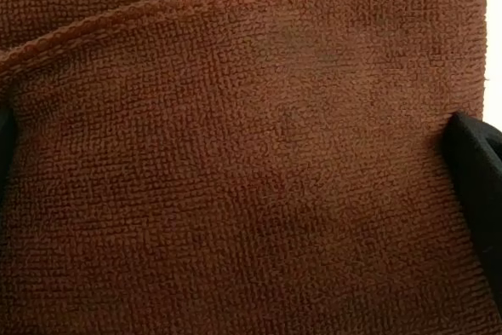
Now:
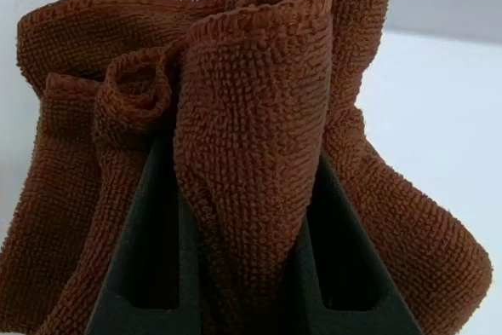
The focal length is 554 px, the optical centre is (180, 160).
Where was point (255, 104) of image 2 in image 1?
moved
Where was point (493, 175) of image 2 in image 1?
out of view
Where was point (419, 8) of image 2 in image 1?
out of view
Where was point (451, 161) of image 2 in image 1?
out of view
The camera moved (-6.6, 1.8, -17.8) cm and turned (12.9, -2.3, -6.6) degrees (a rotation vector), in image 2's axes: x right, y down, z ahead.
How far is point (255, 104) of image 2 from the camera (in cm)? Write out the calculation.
In image 1: it moved, so can't triangulate
Depth by eye ≈ 7.9 cm
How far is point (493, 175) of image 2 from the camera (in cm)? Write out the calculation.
In image 1: out of view, so can't triangulate
Depth by eye ≈ 32.2 cm
